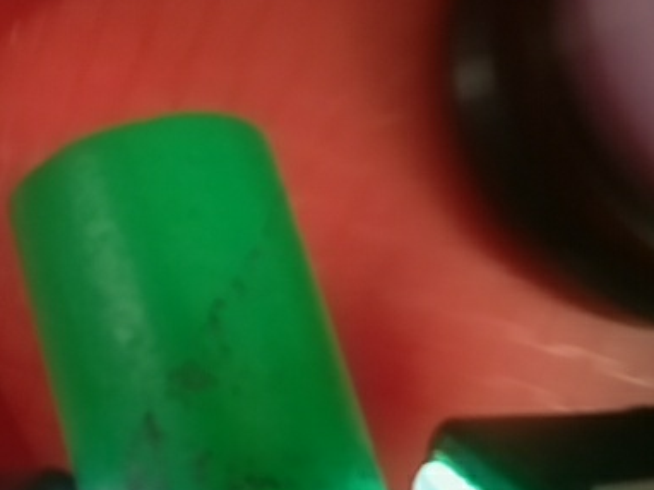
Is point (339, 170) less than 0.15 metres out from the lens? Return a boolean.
True

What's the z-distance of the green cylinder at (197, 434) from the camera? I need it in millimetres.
Approximately 63 millimetres.

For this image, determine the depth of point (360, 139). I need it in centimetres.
Approximately 9.4 centimetres.

